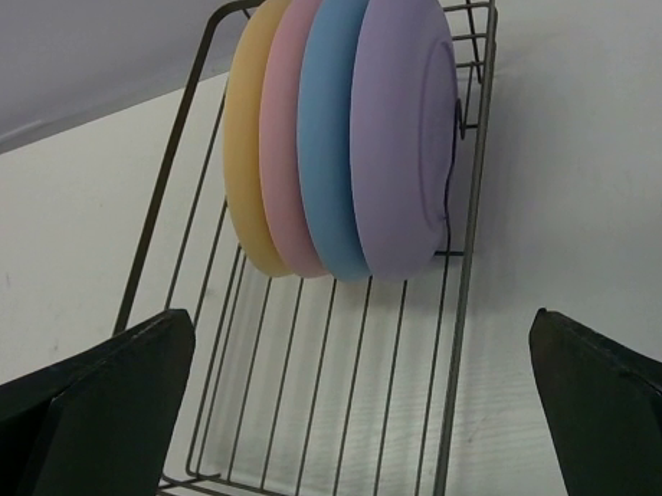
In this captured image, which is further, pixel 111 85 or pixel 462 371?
pixel 111 85

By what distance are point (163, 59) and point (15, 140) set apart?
0.268 metres

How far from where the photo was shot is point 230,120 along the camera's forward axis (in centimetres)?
32.2

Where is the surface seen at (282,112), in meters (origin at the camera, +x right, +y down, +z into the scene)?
(-0.026, -0.073, 0.305)

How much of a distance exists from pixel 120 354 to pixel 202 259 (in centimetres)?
44.6

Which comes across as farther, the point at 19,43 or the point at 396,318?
the point at 19,43

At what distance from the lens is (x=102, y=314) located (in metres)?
0.583

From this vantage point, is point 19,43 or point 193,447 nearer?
point 193,447

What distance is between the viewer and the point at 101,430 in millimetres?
103

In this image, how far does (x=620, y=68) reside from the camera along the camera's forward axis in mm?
432

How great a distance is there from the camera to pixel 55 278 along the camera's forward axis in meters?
0.634

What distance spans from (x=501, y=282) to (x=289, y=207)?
0.181 metres

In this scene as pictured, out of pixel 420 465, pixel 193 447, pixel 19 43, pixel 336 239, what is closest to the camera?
pixel 336 239

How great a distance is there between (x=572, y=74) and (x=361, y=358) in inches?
11.21

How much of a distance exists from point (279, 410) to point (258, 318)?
0.272 feet

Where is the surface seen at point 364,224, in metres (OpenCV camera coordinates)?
(0.019, -0.012, 0.307)

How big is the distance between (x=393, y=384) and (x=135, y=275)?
214mm

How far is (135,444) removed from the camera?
0.117m

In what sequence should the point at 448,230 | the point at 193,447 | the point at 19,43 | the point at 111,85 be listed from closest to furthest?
the point at 448,230 → the point at 193,447 → the point at 19,43 → the point at 111,85

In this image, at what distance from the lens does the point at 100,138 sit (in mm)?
689

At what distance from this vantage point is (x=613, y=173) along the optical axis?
1.329 feet

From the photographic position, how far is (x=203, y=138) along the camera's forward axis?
610 mm

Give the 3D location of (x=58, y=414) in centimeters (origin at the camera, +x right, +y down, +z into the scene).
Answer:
(-4.2, 2.6, 8.9)
